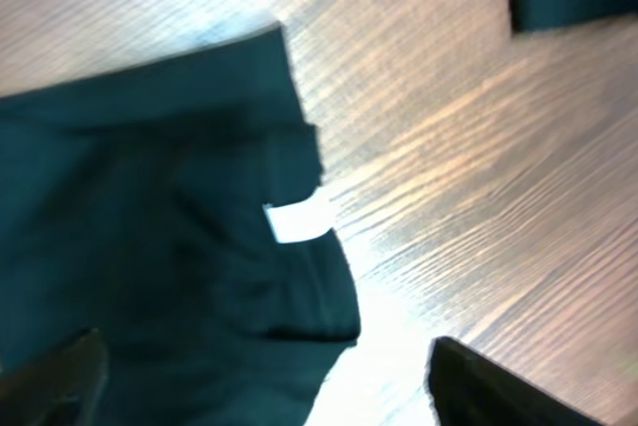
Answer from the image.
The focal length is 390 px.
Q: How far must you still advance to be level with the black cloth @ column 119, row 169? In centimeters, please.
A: Still 12.6 centimetres.
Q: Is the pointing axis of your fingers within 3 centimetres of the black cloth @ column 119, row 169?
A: No
